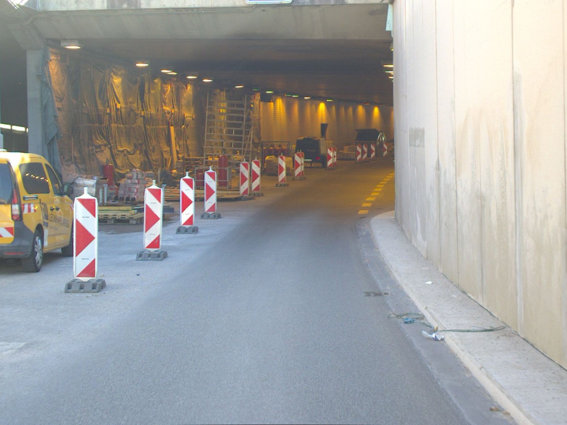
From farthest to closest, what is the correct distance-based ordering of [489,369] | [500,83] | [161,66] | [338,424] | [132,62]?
[161,66]
[132,62]
[500,83]
[489,369]
[338,424]

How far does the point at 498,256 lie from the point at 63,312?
15.3ft

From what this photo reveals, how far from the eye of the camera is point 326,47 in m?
34.4

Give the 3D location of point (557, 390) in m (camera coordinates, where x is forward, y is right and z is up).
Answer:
(8.20, 1.84, -1.19)

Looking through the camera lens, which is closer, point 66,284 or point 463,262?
point 463,262

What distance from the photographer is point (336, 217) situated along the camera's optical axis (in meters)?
30.3

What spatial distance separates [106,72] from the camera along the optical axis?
36.6 meters

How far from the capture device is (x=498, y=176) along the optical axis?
12099 millimetres

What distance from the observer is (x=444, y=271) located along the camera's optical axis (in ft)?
55.8

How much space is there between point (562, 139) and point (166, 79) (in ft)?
123

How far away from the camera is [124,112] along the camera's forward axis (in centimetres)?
3895

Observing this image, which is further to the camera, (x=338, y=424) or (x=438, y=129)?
(x=438, y=129)

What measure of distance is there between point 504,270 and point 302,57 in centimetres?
2758

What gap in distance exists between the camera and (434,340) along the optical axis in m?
11.3

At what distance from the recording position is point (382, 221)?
27928mm

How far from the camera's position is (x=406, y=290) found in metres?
15.4

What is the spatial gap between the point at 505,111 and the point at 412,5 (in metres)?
12.9

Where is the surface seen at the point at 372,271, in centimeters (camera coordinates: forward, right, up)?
(1843, 135, -88)

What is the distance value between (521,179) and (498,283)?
187 cm

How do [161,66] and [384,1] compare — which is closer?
[384,1]

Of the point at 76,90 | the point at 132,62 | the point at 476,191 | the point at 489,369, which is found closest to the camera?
the point at 489,369

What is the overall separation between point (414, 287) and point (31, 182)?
5.72 meters

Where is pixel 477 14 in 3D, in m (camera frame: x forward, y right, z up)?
(13.29, 2.12, 2.15)
